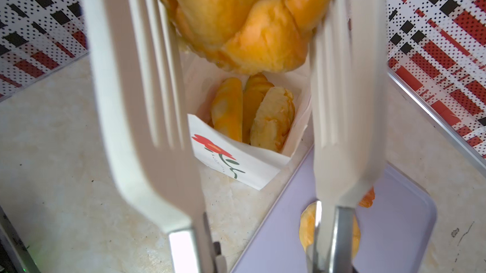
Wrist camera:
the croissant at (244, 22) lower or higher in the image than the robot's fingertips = higher
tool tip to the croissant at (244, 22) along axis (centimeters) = 1.9
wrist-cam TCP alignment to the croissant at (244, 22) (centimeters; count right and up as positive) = (-0.8, 9.3)
